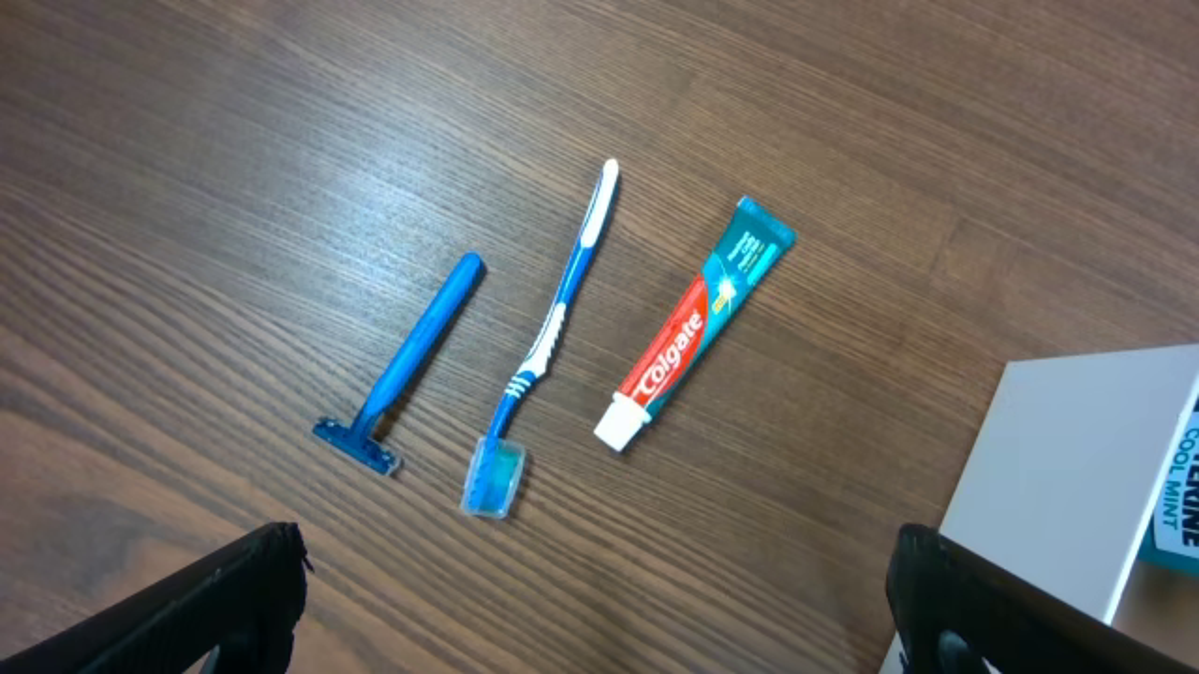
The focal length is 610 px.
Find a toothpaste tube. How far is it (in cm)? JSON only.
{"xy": [755, 242], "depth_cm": 30.9}
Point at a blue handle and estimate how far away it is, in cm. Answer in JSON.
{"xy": [456, 289], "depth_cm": 29.3}
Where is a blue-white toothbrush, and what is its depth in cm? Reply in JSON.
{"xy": [497, 461], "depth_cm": 28.5}
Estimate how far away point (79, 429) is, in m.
0.29
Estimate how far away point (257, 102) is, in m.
0.31
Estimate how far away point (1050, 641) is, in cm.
6.2
